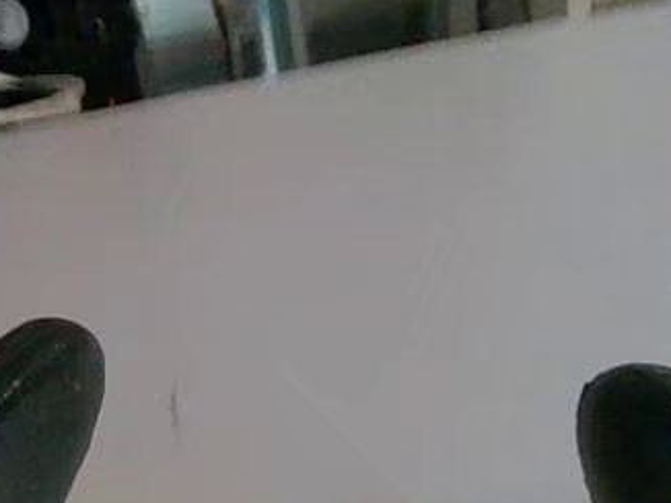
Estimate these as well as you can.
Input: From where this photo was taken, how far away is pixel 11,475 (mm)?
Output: 75 millimeters.
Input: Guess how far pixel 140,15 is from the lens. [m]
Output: 1.110 meters.
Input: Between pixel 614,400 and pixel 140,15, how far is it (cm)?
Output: 110.3 centimeters.
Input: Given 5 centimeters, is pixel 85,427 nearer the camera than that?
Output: No.
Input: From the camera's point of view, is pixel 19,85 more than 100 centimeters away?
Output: No.
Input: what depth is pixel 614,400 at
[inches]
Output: 3.8 inches.
